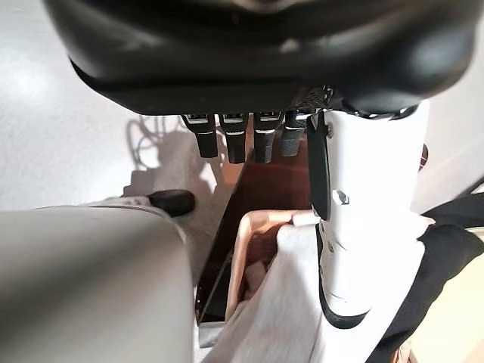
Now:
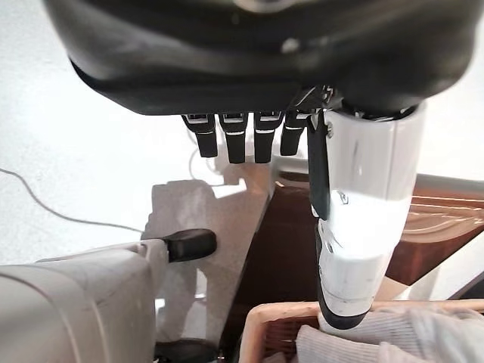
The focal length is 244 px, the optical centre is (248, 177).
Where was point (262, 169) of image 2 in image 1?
hidden
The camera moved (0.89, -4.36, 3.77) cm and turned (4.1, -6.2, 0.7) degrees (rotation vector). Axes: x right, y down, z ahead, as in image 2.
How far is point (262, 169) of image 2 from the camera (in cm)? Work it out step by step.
Match in image 1: hidden, so can't triangulate
Depth by eye ≈ 56.1 cm
